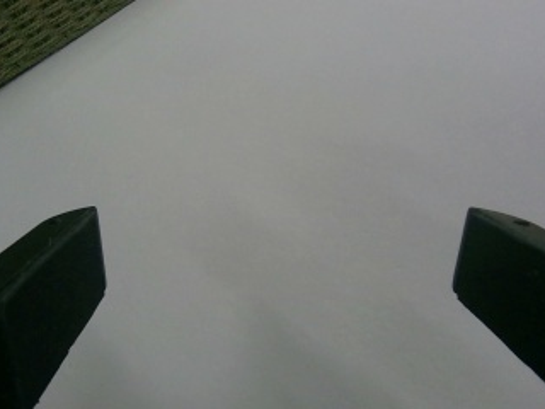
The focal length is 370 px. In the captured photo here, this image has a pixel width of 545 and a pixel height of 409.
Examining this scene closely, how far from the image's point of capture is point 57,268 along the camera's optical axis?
0.069 m

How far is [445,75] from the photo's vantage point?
0.880ft

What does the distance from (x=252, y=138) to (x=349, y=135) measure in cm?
6.5

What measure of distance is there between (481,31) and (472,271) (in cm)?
26.8

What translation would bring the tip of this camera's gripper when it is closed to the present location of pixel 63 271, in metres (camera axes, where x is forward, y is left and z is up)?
(-0.041, 0.042, -0.007)

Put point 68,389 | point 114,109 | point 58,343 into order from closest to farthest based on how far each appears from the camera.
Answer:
1. point 58,343
2. point 68,389
3. point 114,109

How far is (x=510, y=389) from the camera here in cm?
16.3

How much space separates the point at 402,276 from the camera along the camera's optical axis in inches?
7.65

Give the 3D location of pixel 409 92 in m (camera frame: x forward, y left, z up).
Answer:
(0.264, -0.094, 0.077)

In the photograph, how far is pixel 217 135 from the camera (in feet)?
0.869

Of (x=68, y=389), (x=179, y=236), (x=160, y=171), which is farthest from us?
(x=160, y=171)

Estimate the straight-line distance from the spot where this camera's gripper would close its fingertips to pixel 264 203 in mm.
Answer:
116

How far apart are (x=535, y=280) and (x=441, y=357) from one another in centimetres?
11.3

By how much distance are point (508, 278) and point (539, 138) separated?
190 millimetres

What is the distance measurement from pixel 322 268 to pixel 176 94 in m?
0.188

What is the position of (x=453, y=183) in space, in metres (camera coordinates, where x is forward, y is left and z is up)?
(0.221, -0.104, 0.012)

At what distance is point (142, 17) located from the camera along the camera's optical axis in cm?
36.8

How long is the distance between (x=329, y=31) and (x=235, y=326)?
0.821ft

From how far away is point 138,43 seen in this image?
0.344 m

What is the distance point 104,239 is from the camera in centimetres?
22.8

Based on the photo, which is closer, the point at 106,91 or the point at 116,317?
the point at 116,317

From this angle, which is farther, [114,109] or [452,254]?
[114,109]

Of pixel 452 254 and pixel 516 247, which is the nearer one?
pixel 516 247

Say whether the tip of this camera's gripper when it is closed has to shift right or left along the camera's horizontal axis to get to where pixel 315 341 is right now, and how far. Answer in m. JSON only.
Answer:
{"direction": "right", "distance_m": 0.021}

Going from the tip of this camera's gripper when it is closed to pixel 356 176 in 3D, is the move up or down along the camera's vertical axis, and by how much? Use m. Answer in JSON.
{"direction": "up", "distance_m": 0.024}

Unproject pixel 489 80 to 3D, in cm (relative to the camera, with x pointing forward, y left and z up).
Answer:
(26.1, -14.6, 8.3)

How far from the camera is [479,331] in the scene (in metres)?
0.177
